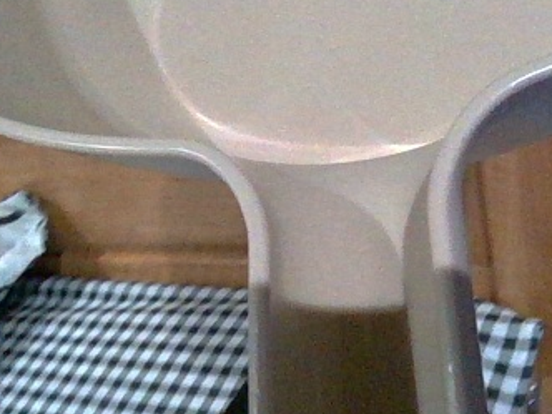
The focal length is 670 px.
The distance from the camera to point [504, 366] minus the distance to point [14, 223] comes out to -17.6 centimeters.
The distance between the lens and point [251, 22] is 19.2 centimeters.
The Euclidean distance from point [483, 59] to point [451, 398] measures 11.1 centimeters.
